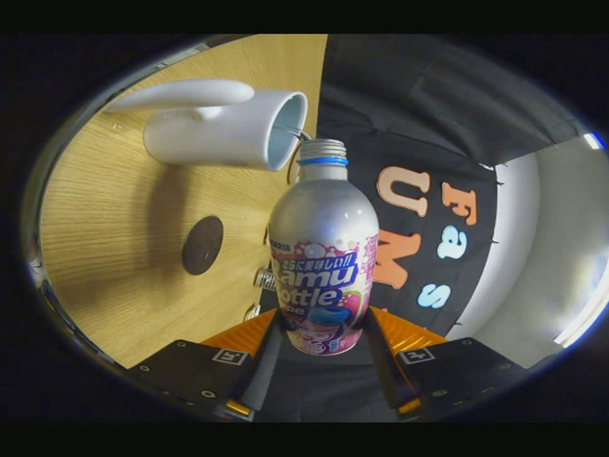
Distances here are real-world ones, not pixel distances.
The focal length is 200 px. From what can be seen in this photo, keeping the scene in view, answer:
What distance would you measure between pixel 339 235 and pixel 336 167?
4.1 cm

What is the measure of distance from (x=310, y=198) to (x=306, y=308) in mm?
68

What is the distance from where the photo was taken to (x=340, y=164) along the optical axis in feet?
0.333

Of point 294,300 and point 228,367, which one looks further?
point 294,300

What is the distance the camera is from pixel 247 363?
0.217 ft

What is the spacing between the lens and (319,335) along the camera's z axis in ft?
0.366

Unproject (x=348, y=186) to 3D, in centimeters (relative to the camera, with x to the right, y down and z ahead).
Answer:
(2.3, -2.5, 10.2)

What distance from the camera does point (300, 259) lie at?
0.098 metres

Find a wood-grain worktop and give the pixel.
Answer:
[116, 216]

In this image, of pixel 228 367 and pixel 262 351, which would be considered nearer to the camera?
pixel 228 367

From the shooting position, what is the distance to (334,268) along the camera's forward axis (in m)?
0.097

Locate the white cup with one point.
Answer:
(223, 131)

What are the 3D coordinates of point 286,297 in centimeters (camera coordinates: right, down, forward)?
(-1.1, 4.6, 11.3)

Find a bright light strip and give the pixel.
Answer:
(595,298)

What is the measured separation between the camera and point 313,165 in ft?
0.333

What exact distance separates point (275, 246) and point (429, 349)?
0.328ft

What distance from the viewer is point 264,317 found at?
0.124 metres

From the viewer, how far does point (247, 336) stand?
9.8cm

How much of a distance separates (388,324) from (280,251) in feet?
0.269
